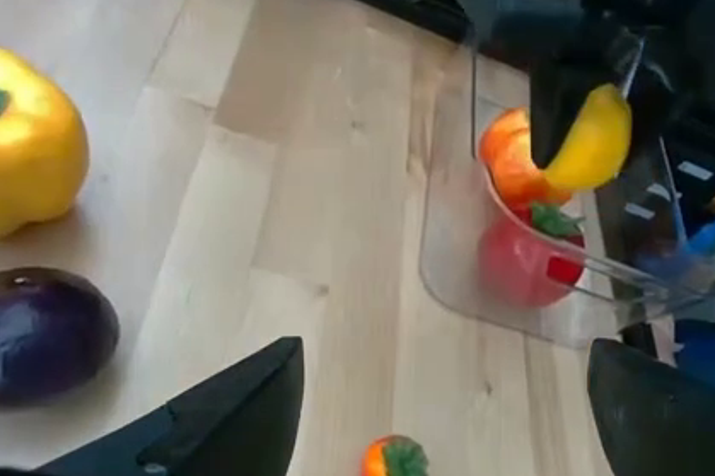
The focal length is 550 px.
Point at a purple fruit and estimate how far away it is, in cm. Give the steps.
Pixel: (17, 331)
Edges: (1, 273), (31, 405)
Size in the image = sqrt((31 - 1)**2 + (405 - 273)**2) = 135 px
True size ~ 5.5 cm
Depth = focal length * true size / size in the image = 550 * 5.5 / 135 = 22.4 cm
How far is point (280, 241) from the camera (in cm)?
34.0
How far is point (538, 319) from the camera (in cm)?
36.6
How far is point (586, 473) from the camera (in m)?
0.346
